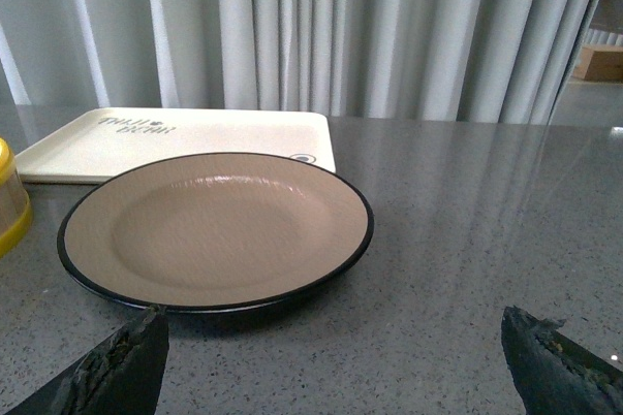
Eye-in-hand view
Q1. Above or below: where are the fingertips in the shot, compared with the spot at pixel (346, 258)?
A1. The fingertips appear below the spot at pixel (346, 258) in the shot.

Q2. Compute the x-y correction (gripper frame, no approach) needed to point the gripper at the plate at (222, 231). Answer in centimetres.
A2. You'd move 6.5 centimetres to the left and 10.0 centimetres down.

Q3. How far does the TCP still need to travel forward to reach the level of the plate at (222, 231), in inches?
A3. Looks like 8.2 inches.

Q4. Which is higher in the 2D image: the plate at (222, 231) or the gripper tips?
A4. In the 2D image, the plate at (222, 231) appears higher than the gripper tips.

